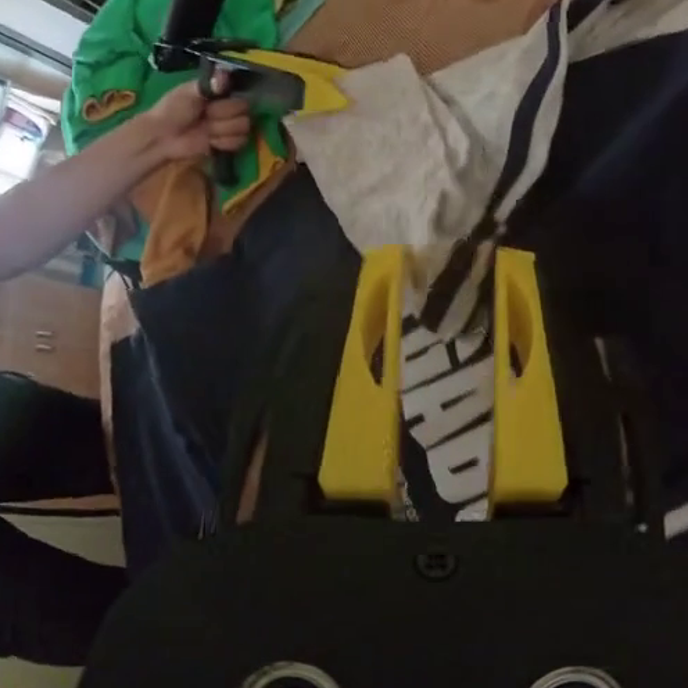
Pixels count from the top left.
what is the distance from camera to the green garment at (131, 11) minus the distance to pixel (401, 529)
No need to be exact.
0.36 m.
If I'm looking through this camera, how far away is pixel (579, 156)? No need to be exact.
0.15 m.
Which of pixel (658, 67) and pixel (210, 412) is the camera farther from?
Pixel (210, 412).
How far is pixel (261, 293) located from the green garment at (131, 11)? No need to be exact.
0.52 m.
Does pixel (684, 95) appear closer to the camera than pixel (261, 293) in this picture? (yes/no)
Yes.
Compute the depth of pixel (591, 9) in camera coordinates. No need to be exact.
0.13 m.
How far is pixel (401, 529) away from pixel (684, 95)? No need to be exact.
0.21 m.
